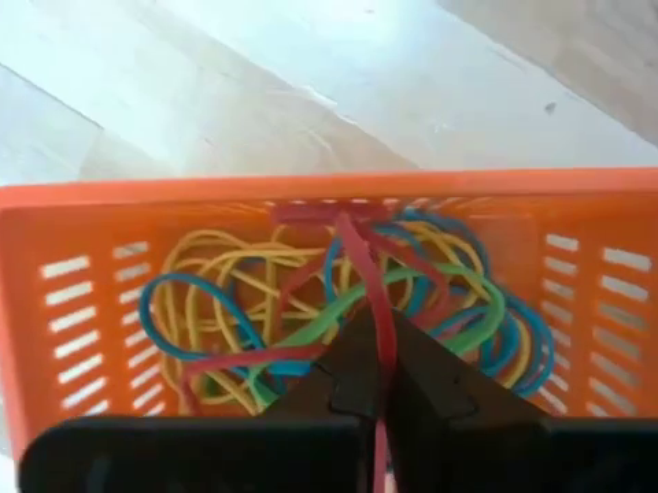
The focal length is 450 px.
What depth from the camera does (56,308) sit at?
112mm

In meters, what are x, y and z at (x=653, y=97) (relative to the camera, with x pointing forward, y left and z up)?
(0.132, -0.097, 0.045)

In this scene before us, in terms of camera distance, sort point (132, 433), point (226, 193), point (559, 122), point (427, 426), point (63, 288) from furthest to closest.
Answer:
point (559, 122)
point (63, 288)
point (226, 193)
point (427, 426)
point (132, 433)

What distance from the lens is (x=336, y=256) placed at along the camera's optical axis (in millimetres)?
136

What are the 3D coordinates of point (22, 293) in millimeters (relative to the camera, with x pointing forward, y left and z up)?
(103, 71, -11)

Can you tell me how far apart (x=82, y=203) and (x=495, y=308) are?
4.39 inches

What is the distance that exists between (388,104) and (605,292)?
81mm

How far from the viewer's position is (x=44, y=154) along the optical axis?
0.153 metres

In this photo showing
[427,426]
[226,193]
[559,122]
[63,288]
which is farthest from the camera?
[559,122]

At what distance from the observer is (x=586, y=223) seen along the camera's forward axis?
0.387ft

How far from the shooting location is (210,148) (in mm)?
147

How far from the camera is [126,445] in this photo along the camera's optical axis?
0.036m

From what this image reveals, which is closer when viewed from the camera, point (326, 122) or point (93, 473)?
point (93, 473)

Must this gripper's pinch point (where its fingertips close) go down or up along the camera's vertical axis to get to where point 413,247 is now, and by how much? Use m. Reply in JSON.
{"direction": "up", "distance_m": 0.019}

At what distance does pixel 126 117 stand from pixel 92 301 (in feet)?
0.207

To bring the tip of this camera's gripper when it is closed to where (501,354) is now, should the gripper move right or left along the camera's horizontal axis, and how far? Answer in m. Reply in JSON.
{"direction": "right", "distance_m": 0.043}

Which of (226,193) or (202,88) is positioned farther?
(202,88)

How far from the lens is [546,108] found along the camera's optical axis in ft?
0.445

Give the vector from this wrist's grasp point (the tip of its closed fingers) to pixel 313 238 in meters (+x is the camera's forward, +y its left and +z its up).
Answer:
(0.033, 0.017, 0.022)

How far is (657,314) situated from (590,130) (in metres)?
0.065

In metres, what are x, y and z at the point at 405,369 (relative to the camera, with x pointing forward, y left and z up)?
(0.077, -0.013, -0.021)

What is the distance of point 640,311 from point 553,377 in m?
0.046

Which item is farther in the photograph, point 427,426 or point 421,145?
point 421,145

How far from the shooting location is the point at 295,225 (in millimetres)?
140

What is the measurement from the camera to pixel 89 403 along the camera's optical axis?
0.404 feet

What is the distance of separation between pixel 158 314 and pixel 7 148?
79 millimetres

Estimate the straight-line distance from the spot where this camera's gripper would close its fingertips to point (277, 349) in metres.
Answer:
0.038
